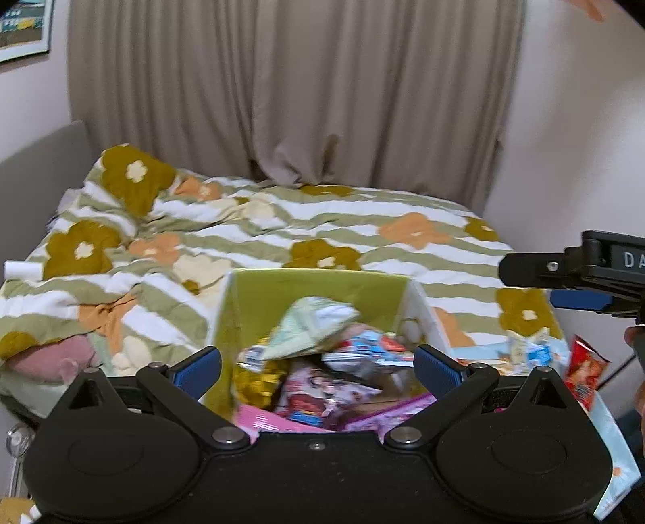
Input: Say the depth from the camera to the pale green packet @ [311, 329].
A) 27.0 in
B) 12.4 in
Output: B) 12.4 in
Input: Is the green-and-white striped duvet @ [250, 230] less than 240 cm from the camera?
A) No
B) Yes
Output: B) Yes
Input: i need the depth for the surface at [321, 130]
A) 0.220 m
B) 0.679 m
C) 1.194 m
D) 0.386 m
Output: C) 1.194 m
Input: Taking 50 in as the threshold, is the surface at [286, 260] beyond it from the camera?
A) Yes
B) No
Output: B) No
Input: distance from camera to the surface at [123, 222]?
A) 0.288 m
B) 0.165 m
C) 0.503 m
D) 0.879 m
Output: D) 0.879 m
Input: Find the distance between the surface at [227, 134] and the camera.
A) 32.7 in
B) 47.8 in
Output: B) 47.8 in
